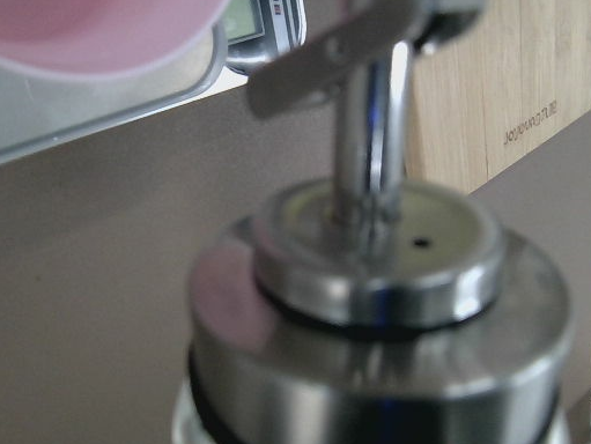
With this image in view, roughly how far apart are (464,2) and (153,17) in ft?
0.223

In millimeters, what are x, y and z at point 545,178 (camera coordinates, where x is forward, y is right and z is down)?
(470, 219, -38)

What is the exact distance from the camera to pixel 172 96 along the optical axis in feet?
0.666

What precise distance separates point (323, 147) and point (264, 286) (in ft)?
0.540

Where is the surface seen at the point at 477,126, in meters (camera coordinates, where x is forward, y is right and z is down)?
(0.360, 0.121, -0.064)

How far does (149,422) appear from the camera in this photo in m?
0.277

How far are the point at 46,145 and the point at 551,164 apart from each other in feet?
1.386

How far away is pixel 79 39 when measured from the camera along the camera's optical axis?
0.428ft

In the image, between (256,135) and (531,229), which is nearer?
(256,135)

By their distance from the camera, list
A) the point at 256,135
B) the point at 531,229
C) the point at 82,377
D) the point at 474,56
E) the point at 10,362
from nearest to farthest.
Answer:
the point at 10,362 → the point at 82,377 → the point at 256,135 → the point at 474,56 → the point at 531,229

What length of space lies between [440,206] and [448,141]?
170 mm

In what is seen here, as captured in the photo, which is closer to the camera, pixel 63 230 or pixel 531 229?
pixel 63 230

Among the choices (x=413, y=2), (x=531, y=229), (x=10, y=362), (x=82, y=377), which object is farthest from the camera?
(x=531, y=229)

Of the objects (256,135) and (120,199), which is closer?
(120,199)

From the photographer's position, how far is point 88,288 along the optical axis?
0.784 ft

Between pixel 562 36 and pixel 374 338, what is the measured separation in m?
0.354

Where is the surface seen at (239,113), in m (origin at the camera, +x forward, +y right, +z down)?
(0.265, -0.027, -0.053)

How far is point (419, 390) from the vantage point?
12.8cm

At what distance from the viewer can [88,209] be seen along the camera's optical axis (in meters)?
0.231

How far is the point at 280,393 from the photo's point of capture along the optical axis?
0.129 m

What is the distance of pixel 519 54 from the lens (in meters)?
0.368

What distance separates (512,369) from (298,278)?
76mm

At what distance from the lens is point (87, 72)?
0.101 metres
